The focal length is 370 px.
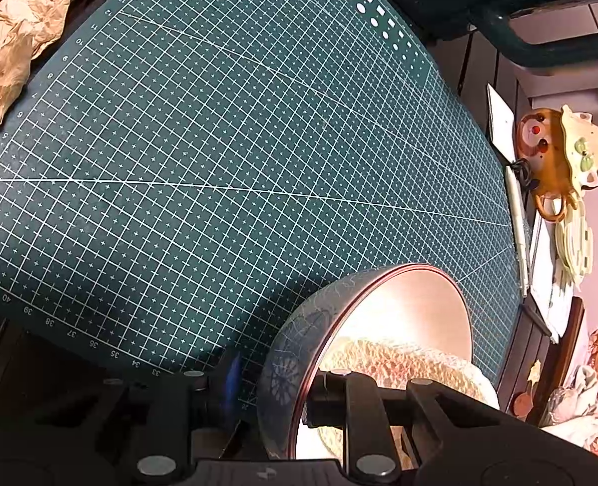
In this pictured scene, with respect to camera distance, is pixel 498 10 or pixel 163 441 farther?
pixel 498 10

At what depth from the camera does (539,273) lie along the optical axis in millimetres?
416

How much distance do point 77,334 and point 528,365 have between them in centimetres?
51.6

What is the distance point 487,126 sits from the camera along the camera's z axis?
0.34 m

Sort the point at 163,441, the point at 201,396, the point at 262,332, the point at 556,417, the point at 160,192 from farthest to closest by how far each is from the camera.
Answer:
the point at 556,417 → the point at 262,332 → the point at 160,192 → the point at 201,396 → the point at 163,441

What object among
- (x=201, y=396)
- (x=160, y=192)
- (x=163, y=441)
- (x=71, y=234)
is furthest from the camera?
(x=160, y=192)

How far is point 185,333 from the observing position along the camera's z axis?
150 mm

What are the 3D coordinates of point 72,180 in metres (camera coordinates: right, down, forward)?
(-0.086, -0.026, 0.122)

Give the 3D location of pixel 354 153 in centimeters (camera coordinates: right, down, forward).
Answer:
(3.3, -5.2, 21.0)

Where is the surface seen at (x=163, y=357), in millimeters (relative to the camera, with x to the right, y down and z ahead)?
(-57, 48, 144)

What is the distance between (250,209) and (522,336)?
398mm

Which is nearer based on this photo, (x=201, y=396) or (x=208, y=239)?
(x=201, y=396)

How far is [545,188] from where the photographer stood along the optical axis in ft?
1.16

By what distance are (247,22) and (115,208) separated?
116 mm

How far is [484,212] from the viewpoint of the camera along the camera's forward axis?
1.021 ft

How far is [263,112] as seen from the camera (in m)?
0.17

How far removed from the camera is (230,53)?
0.532 ft

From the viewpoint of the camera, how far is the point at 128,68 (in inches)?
5.24

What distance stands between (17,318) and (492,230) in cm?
36.3

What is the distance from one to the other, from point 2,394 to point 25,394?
10mm

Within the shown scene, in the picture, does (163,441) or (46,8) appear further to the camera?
(46,8)

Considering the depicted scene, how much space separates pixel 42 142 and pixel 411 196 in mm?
215

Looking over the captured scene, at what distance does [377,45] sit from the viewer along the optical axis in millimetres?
228
